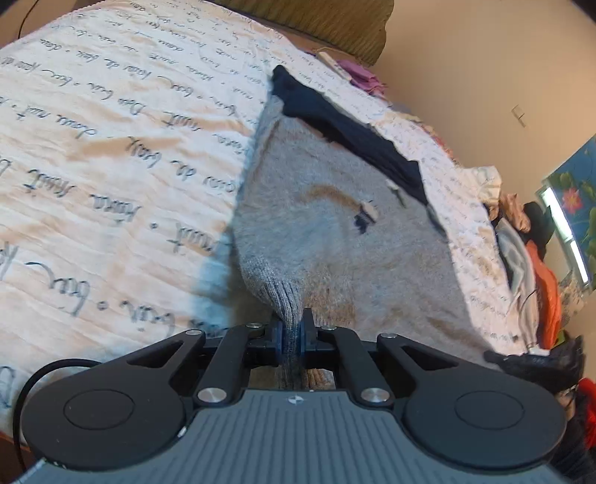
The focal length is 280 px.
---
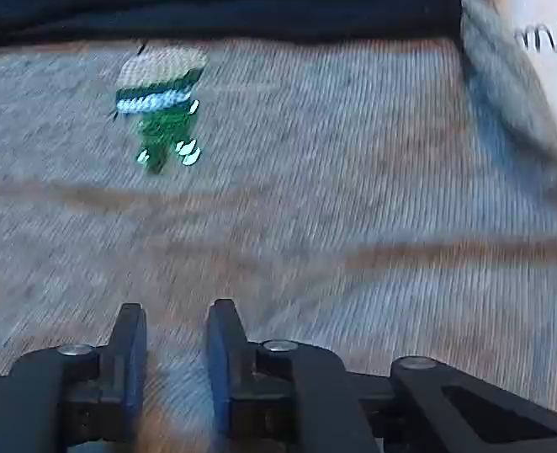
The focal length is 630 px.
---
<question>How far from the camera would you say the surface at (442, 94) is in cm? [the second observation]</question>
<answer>19.2cm</answer>
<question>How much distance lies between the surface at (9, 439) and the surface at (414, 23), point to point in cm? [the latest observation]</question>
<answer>19.0cm</answer>
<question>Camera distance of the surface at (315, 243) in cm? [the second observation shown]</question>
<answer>16.7cm</answer>
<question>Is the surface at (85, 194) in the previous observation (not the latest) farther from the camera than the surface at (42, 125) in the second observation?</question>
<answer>no</answer>
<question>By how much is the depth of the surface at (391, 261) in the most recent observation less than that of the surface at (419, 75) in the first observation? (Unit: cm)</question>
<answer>160.2cm</answer>
